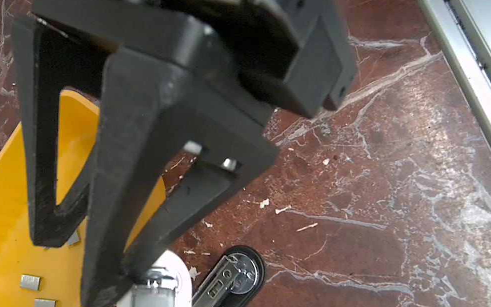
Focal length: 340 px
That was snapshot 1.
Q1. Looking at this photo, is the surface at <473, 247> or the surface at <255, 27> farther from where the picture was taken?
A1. surface at <473, 247>

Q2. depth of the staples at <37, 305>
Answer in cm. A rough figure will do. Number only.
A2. 29

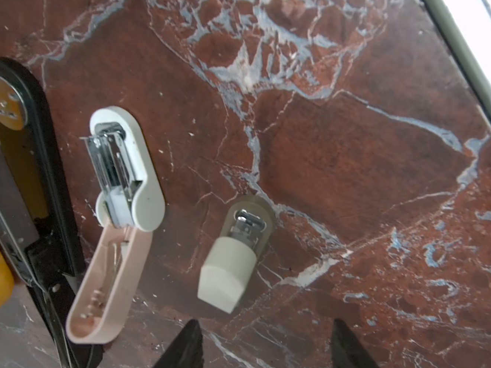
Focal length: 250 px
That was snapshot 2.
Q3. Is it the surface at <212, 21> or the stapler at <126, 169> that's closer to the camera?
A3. surface at <212, 21>

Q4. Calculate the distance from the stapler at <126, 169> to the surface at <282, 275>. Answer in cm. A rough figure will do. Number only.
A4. 11

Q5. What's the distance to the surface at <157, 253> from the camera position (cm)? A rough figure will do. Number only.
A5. 19

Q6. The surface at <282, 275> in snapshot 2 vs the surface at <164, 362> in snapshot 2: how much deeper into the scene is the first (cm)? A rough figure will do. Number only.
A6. 9

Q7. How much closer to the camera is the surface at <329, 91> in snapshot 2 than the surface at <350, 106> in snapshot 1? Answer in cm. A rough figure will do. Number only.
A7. 19

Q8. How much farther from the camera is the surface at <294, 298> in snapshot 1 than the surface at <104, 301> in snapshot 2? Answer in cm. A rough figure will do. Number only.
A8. 12

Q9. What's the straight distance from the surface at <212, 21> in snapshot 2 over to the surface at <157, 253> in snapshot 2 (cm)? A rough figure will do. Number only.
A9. 15

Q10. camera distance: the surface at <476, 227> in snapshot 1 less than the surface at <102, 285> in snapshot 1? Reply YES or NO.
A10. NO

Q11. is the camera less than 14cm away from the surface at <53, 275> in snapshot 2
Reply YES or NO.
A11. NO

